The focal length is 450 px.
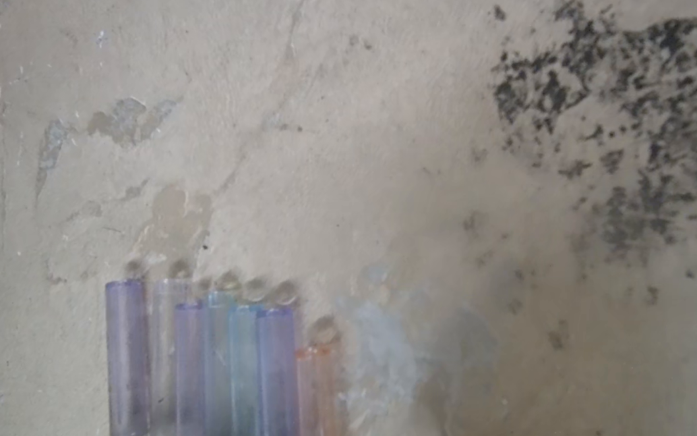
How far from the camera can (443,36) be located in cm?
11.6

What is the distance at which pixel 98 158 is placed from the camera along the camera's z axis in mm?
170

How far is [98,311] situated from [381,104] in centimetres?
11.8

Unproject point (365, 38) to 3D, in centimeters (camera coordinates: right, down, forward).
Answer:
(0.6, -4.5, 12.7)

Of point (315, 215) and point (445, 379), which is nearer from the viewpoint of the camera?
point (445, 379)

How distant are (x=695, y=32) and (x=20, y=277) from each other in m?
0.225

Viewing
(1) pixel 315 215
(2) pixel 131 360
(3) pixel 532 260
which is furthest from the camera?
(2) pixel 131 360

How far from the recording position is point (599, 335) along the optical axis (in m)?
0.093

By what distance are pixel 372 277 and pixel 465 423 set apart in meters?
0.041

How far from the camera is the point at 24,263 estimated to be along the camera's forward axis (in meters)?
0.183

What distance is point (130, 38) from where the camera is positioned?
0.168m

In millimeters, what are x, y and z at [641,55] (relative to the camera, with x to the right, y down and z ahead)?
(64, -33, 95)

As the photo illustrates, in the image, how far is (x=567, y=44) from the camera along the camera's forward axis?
103mm

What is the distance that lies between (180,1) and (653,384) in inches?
6.66

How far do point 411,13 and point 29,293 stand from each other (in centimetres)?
16.6

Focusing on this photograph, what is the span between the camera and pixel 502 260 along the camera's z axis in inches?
4.10

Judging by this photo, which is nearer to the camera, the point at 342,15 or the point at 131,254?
the point at 342,15

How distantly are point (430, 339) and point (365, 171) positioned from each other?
0.145ft

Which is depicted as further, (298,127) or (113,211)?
(113,211)

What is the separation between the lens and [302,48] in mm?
135

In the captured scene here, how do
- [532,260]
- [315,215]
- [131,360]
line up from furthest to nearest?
[131,360], [315,215], [532,260]

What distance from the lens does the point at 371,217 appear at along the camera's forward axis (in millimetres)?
120

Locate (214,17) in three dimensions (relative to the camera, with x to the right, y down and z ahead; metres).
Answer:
(-0.041, -0.058, 0.152)
